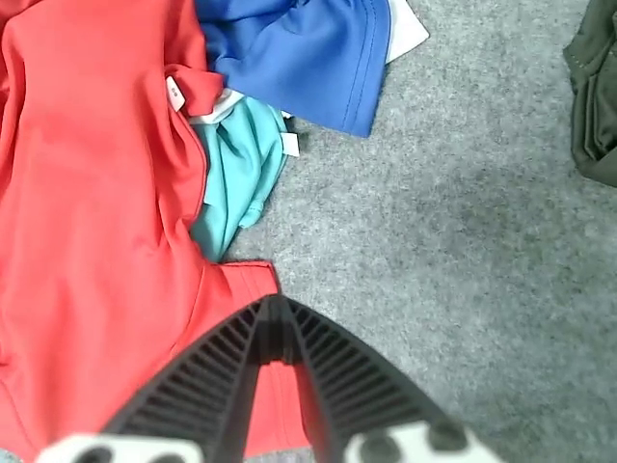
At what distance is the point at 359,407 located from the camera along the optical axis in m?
0.085

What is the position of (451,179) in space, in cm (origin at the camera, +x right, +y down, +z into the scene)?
(8.2, -3.1, 24.9)

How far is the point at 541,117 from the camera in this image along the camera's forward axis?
0.244 meters

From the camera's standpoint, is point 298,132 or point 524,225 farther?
point 298,132

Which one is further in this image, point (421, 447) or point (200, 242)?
point (200, 242)

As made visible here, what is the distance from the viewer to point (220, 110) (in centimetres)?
25.1

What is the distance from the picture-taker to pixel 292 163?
0.268 meters

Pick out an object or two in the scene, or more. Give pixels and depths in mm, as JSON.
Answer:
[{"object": "teal shirt", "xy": [236, 169], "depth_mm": 254}, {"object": "red shirt", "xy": [87, 193], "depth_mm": 255}]

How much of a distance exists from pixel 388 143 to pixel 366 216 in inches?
1.80

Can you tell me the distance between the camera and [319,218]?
0.261 m

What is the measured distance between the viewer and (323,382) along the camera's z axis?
9.3 cm

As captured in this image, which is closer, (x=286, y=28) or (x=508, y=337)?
(x=508, y=337)

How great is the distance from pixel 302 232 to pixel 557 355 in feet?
0.492

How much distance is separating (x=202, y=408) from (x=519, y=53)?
0.257 metres

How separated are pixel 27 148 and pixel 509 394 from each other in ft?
0.977

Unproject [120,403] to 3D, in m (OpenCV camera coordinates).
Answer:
(-0.108, 0.098, 0.253)

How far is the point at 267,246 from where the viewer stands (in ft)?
0.870

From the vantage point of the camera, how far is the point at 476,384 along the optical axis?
226mm
